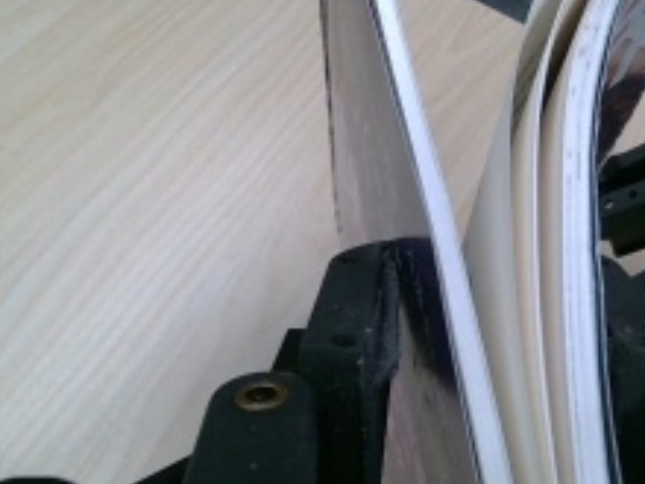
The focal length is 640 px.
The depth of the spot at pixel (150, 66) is 430 mm.
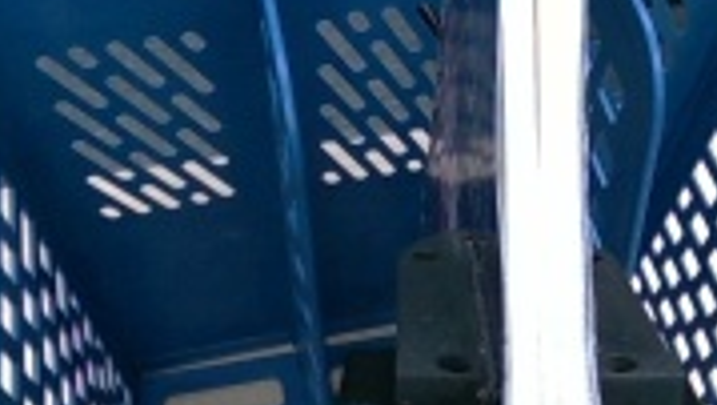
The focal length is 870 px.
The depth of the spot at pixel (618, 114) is 216 mm.
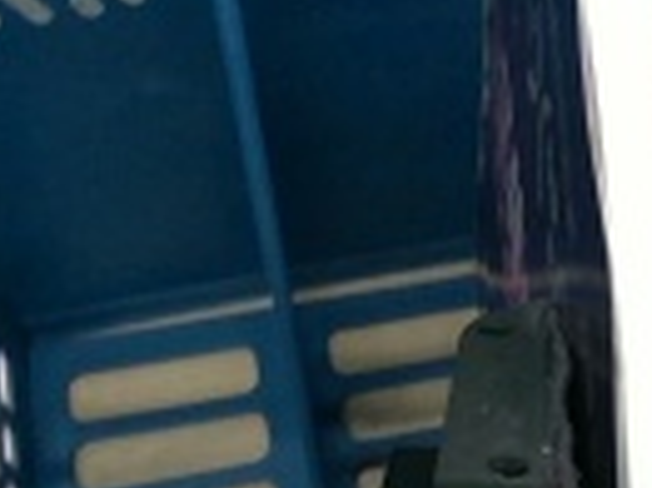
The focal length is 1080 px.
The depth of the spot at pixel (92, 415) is 358 mm.
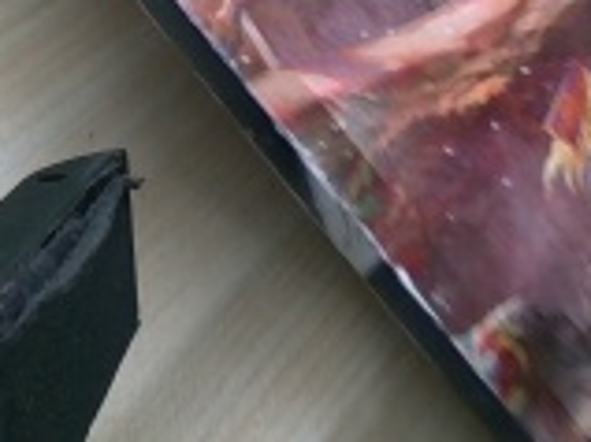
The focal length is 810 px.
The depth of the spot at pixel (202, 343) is 126 mm.
